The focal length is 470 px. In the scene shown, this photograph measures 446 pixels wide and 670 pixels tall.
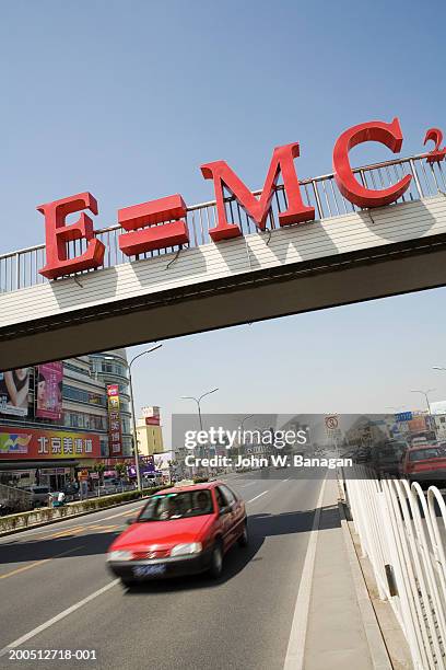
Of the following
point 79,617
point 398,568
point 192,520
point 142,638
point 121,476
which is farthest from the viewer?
point 121,476

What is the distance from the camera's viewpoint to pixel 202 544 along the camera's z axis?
722cm

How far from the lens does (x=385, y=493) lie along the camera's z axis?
13.7 ft

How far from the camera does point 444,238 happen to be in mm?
10836

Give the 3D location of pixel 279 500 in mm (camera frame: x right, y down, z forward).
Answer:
(2435, 7162, 20484)

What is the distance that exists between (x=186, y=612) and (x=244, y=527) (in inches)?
170

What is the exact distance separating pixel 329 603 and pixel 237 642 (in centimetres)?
154

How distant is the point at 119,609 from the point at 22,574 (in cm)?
466

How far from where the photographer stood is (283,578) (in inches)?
299

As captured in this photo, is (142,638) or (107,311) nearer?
(142,638)

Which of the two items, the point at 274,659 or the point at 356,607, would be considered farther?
the point at 356,607

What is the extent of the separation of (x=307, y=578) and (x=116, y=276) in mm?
8147

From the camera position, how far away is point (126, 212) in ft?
40.5

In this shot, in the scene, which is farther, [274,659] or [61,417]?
[61,417]

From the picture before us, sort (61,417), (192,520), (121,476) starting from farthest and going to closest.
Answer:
(121,476)
(61,417)
(192,520)

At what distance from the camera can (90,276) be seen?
12.3m

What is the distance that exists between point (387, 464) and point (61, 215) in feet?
48.3

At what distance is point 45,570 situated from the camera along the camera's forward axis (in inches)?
401

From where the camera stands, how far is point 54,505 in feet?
98.7

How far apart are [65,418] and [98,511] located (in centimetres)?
2881

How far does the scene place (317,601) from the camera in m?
6.21

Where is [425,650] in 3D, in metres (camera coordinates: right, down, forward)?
(1.47, 2.29, 3.44)

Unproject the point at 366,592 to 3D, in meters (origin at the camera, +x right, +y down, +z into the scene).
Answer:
(1.79, 3.20, 5.89)
